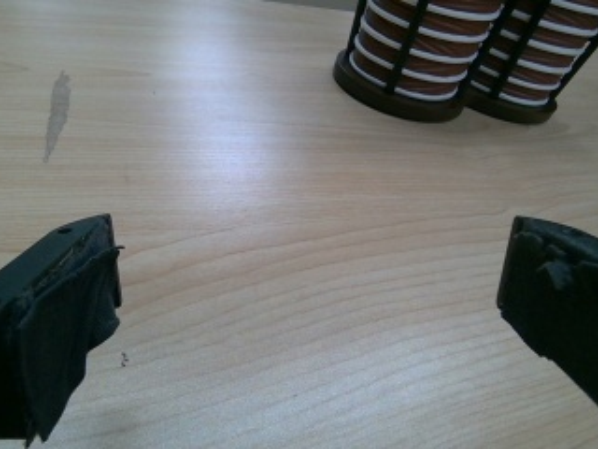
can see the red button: No
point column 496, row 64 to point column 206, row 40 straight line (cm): 23.1
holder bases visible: Yes
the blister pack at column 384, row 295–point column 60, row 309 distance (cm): No blister pack in this image
